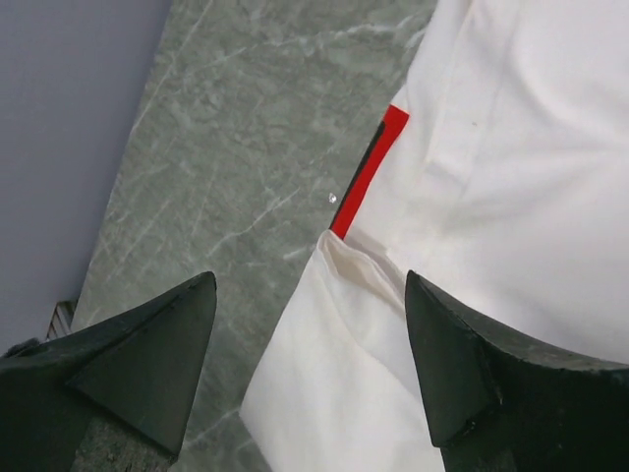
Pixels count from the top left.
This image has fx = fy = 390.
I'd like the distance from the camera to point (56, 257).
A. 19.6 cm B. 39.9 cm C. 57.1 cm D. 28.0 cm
C. 57.1 cm
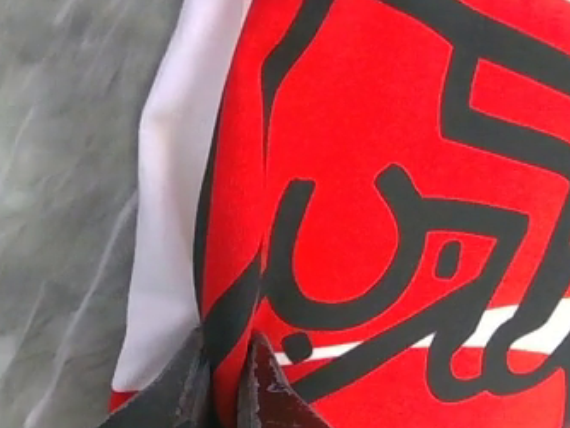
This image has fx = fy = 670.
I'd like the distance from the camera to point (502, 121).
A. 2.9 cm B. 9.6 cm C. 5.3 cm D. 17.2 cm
D. 17.2 cm
